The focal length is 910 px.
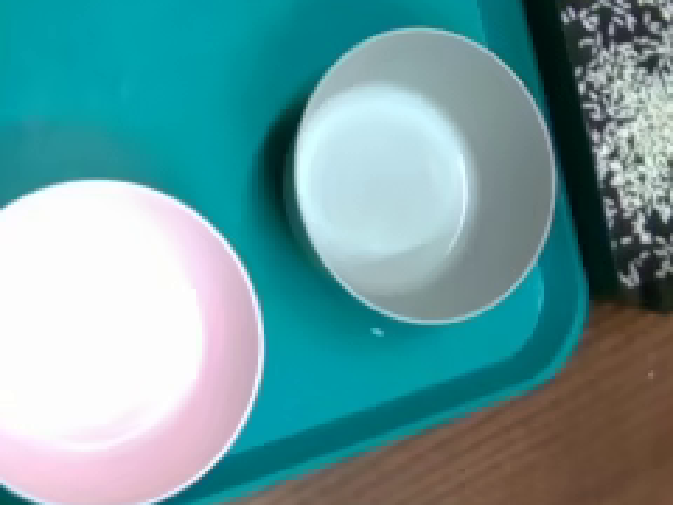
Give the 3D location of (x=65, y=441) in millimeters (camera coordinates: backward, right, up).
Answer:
(-329, -101, -70)

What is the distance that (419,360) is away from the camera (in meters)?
0.422

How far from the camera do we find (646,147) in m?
0.479

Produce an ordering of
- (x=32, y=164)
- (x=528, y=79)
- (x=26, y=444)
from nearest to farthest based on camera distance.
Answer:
(x=26, y=444)
(x=32, y=164)
(x=528, y=79)

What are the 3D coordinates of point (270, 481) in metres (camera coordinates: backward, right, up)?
(-0.378, -0.028, -0.097)

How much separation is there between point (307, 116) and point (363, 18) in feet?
0.223

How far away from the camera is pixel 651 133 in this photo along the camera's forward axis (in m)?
0.481

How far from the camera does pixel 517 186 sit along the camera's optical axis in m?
0.421

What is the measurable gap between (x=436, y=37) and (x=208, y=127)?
101mm

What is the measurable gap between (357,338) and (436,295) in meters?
0.040

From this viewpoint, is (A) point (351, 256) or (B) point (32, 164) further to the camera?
(A) point (351, 256)

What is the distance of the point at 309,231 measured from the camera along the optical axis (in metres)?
0.379

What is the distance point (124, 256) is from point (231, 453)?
100mm

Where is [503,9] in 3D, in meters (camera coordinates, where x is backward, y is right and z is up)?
(-0.442, 0.077, 0.112)

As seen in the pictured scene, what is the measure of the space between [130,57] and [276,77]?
0.063 m

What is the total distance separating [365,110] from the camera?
41.1 centimetres

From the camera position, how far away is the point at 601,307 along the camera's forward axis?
1.532ft

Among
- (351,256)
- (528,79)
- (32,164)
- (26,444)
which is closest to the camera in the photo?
(26,444)

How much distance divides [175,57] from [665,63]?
257 millimetres

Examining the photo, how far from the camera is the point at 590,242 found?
17.72 inches

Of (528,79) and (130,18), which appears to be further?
(528,79)

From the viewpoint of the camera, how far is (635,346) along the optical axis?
47.4 centimetres

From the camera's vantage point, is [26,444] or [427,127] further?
[427,127]
